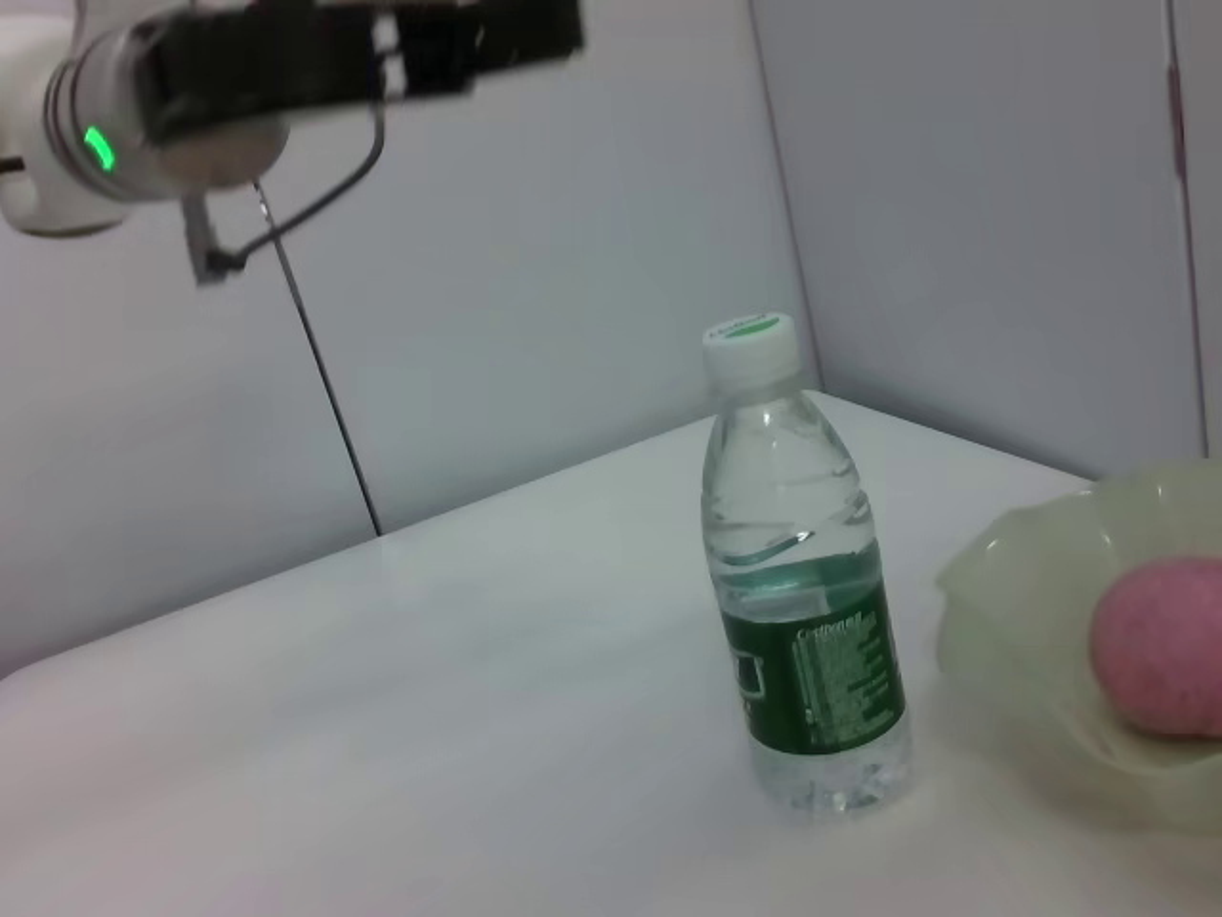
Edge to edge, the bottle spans 2 in.
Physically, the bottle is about 7 in in length.
